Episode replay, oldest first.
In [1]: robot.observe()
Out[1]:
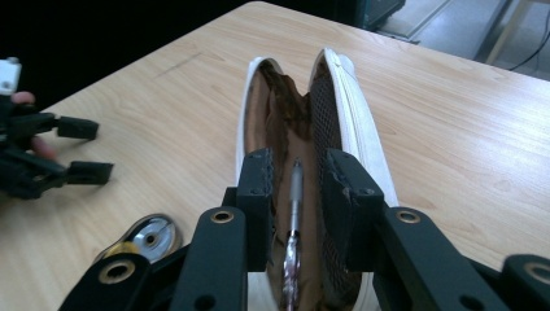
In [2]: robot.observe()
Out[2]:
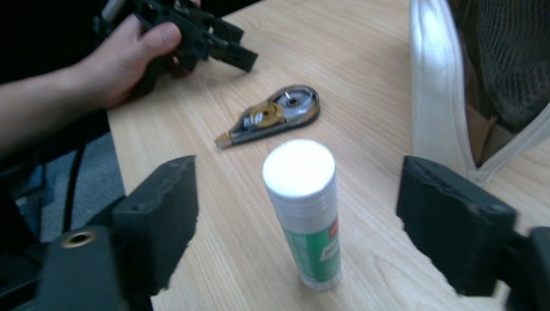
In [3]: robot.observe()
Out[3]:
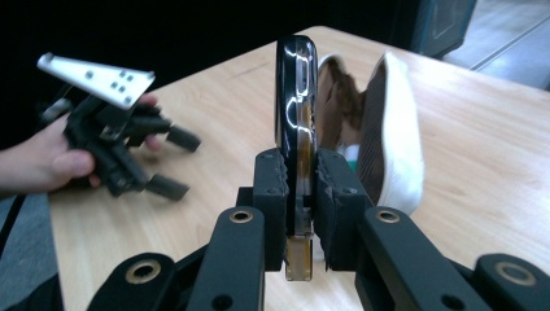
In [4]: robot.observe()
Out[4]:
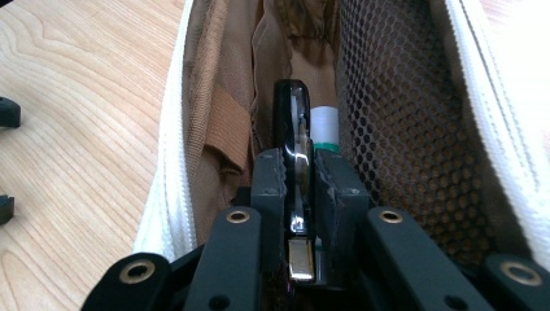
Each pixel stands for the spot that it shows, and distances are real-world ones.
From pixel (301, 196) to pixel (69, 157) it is 18.2 centimeters.
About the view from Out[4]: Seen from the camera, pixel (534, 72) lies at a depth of 19.2 centimeters.
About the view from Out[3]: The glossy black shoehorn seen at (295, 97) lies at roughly 10.1 centimeters from the camera.
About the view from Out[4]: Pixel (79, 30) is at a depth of 26.6 centimeters.
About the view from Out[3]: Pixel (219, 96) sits 46.8 centimeters from the camera.
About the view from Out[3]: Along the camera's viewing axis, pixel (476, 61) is 168.3 centimeters out.
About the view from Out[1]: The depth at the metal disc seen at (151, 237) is 23.7 centimeters.
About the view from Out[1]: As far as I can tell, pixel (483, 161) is 27.2 centimeters from the camera.
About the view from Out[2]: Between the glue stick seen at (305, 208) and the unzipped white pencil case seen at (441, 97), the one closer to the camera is the glue stick.
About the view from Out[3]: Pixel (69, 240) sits 28.9 centimeters from the camera.
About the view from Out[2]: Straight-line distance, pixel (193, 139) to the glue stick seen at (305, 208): 20.1 centimeters.
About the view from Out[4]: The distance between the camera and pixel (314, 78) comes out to 20.6 centimeters.
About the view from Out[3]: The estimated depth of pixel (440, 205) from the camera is 27.1 centimeters.
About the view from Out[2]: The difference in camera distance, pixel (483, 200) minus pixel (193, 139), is -20.6 centimeters.
